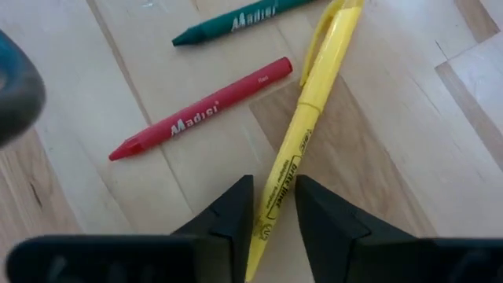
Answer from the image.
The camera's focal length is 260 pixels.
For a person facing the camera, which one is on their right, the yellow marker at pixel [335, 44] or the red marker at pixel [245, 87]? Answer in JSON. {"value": "the red marker"}
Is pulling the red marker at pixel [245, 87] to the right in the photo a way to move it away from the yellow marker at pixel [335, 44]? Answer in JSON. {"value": "no"}
